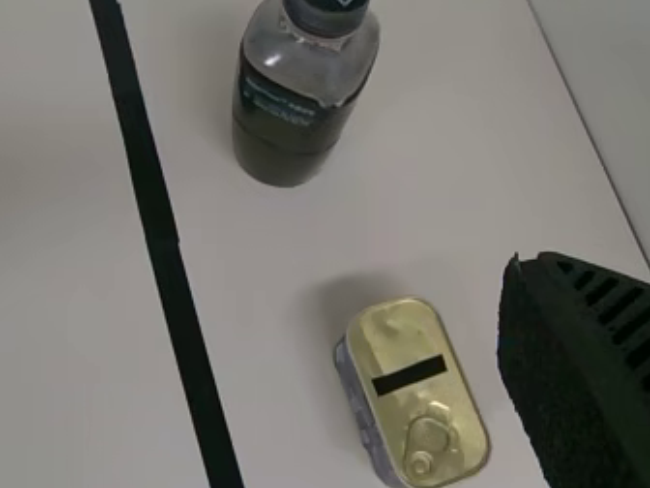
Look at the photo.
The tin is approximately 6 cm in width.
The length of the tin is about 10 cm.
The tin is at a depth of 41 cm.
